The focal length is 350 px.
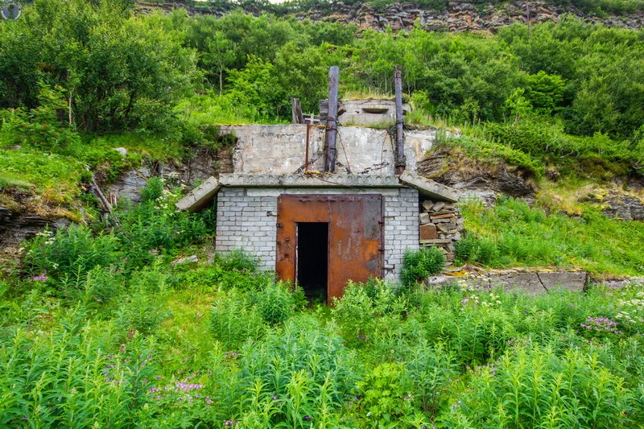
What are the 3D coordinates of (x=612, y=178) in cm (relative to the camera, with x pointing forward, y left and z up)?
(1370, -1120, 140)

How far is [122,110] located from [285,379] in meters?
9.40

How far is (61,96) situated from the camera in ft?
27.9

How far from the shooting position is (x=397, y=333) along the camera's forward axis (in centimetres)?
504

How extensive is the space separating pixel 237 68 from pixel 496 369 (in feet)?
71.2

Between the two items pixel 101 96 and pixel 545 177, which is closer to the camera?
pixel 101 96

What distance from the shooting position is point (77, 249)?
6.35 meters

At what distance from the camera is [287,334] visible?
414 cm

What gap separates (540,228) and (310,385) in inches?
411

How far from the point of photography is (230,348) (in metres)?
4.80

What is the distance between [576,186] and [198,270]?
13.7 metres

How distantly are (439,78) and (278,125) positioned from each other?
10.00 meters

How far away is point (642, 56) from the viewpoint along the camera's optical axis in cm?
1978

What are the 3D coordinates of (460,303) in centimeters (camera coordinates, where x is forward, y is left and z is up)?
(638, -250, -161)

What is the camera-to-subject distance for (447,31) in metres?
36.7

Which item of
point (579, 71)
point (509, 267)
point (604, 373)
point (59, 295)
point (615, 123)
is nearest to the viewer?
point (604, 373)

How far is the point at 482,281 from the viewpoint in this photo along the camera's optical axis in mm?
7824

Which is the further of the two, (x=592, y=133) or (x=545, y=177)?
(x=592, y=133)

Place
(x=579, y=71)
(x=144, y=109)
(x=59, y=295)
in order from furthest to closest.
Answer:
(x=579, y=71) → (x=144, y=109) → (x=59, y=295)

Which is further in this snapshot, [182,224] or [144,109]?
[144,109]

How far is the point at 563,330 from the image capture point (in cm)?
519

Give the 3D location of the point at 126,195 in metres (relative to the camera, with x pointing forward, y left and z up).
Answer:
(8.98, 4.94, 0.49)

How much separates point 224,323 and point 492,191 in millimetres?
10696
